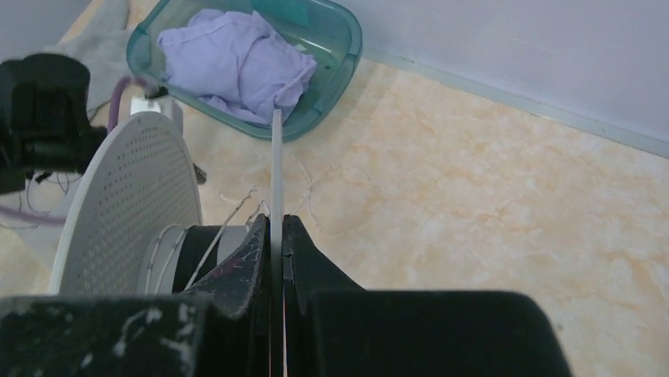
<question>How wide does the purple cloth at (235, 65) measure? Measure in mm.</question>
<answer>168</answer>
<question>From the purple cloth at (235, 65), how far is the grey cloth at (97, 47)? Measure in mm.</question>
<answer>349</answer>
